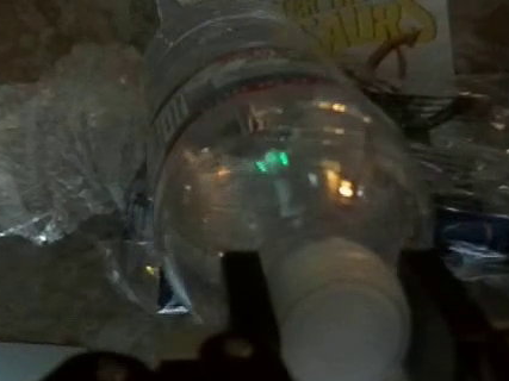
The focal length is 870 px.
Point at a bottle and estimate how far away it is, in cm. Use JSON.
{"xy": [281, 176], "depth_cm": 18.0}
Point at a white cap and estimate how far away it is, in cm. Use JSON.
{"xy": [334, 287], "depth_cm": 15.4}
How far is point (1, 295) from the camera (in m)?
0.514
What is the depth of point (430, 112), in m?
0.458
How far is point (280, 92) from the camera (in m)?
0.198
